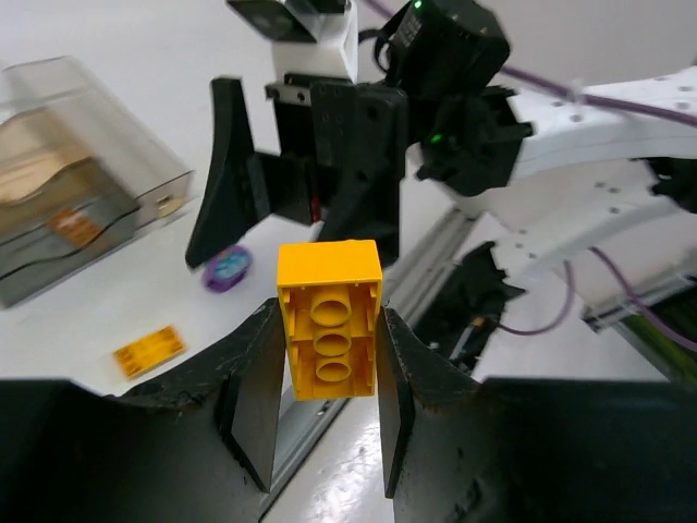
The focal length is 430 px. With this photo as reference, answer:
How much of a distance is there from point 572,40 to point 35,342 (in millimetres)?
799

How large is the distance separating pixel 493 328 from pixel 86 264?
1.900 feet

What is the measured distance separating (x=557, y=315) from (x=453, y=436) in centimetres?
84.3

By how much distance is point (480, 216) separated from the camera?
862mm

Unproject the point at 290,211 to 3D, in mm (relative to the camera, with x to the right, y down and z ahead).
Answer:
(-42, -38, 306)

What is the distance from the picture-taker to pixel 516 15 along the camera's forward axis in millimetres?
663

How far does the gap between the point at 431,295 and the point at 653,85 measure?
0.420 m

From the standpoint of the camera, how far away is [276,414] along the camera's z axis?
124 millimetres

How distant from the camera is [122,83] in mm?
628

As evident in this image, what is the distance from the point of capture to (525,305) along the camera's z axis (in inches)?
30.39

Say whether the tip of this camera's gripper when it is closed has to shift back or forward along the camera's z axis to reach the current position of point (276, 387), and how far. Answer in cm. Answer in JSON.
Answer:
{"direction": "back", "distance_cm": 2.6}

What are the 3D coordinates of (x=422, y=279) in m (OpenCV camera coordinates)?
(0.122, 0.023, 0.714)

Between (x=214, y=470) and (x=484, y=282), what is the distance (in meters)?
0.534

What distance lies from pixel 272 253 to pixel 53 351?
27.4 centimetres

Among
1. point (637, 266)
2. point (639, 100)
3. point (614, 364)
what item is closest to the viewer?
point (639, 100)

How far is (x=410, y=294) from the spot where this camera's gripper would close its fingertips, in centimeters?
54.4

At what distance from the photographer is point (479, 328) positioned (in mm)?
682

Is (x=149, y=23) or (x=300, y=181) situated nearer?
(x=300, y=181)

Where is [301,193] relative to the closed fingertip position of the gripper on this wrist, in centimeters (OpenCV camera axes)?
(-2.6, -6.5, 13.9)

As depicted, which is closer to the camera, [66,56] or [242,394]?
[242,394]

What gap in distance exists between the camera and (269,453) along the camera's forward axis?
115 mm

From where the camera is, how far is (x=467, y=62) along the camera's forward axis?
263 mm

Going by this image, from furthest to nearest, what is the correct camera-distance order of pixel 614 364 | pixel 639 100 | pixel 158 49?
pixel 614 364
pixel 158 49
pixel 639 100

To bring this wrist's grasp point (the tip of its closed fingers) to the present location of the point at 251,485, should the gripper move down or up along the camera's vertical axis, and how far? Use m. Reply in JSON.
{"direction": "down", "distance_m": 0.032}

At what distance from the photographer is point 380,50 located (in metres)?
0.289

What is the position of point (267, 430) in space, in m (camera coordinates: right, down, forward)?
(-0.021, 0.043, 0.112)
